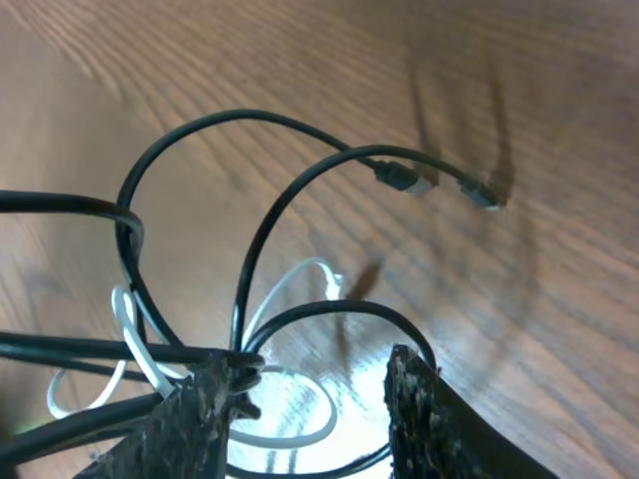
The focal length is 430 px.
Depth reading at pixel column 567, row 36?
Pixel column 567, row 36 sits about 217 millimeters away.
Judging from the image, how far is pixel column 8, row 152 from pixel column 567, row 36?
Straight line: 560 millimeters.
Find the distance between pixel column 8, row 152 and the camera.
Its depth is about 488 millimeters.
I'd like the distance from the camera to pixel column 557, row 116.
I'd estimate 216 millimeters.
pixel column 317, row 334 vs pixel column 214, row 426, which is further away
Pixel column 317, row 334 is deeper.
